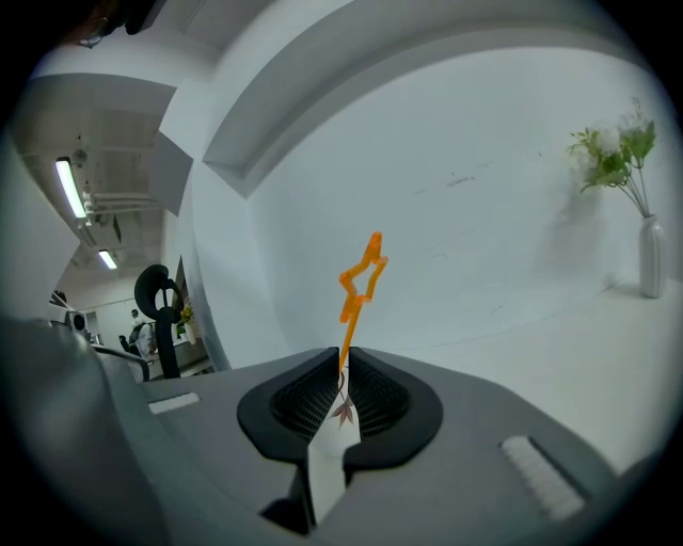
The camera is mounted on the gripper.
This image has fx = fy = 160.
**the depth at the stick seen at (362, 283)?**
33.4 centimeters or so.

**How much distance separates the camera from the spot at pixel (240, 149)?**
Maybe 43.7 centimeters.

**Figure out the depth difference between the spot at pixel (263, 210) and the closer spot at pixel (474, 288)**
That's about 24.7 centimeters.

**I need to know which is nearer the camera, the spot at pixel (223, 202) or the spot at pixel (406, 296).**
Pretty sure it's the spot at pixel (406, 296).

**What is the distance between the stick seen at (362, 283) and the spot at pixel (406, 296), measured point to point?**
That's roughly 9.3 centimeters.

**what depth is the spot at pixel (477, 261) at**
The spot at pixel (477, 261) sits about 22.1 centimeters away.

